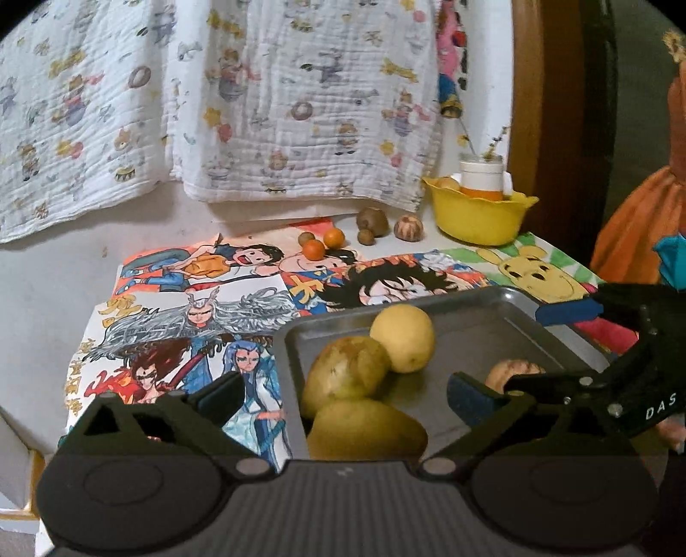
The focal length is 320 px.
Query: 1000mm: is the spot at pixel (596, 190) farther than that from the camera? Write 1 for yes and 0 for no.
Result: 0
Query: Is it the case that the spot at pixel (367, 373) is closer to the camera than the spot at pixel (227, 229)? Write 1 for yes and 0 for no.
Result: 1
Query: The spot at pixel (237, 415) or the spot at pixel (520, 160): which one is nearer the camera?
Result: the spot at pixel (237, 415)
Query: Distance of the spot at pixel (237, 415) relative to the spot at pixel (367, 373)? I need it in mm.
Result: ~106mm
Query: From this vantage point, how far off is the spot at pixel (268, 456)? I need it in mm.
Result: ~192mm
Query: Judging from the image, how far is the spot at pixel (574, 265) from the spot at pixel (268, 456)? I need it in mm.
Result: ~582mm
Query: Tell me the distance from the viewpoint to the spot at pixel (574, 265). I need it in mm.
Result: ~478mm
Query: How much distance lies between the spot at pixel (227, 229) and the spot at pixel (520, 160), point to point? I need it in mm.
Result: ~601mm
